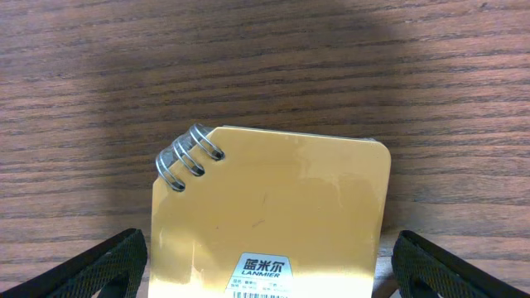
### How much should the hand move in the plane perpendicular to the gripper's axis to point right at the barcode sticker at <262, 276>?
1 mm left; 9 mm down

### Side offset from my fingertips to the yellow spiral-bound notepad at <269, 195>?
2 mm right

### what depth is the yellow spiral-bound notepad at <269, 195> at
[A] 90 mm
[B] 47 mm
[A] 90 mm

